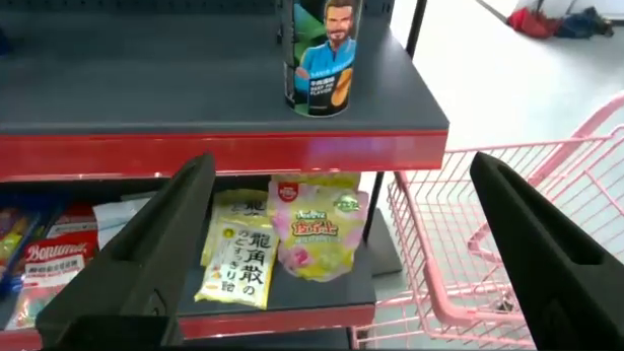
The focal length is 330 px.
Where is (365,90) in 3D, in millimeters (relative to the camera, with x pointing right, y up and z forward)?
(57, 91, 355)

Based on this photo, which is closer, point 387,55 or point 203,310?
point 387,55

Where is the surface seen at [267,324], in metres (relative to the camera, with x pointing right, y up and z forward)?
(-0.083, -0.277, 0.618)

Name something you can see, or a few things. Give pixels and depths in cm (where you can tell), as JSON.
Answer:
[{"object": "pink wire cart", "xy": [436, 287]}, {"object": "black-and-green can", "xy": [321, 49], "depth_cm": 26.9}]

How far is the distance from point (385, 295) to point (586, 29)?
145.82 inches

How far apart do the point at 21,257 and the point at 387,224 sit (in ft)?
3.649

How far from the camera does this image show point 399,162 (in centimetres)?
33.3

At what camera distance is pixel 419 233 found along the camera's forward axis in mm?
478

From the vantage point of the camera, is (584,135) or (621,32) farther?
(621,32)

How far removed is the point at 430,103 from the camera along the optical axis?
34.5 centimetres

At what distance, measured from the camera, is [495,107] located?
2229mm

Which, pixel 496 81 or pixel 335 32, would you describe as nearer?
pixel 335 32

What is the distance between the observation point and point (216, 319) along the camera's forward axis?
602mm

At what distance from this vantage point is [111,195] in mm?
761

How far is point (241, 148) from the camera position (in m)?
0.308

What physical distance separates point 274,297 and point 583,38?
4001mm

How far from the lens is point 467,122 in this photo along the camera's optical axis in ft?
6.833

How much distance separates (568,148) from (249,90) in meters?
0.664
